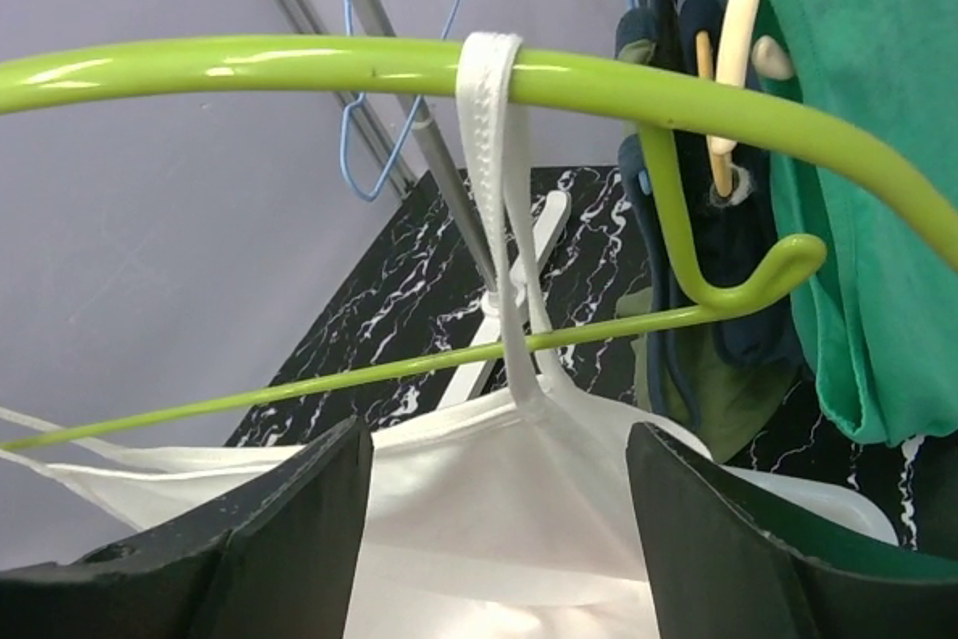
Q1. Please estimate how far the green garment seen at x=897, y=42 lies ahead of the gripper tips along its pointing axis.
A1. 0.185 m

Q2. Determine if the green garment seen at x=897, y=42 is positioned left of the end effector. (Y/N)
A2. N

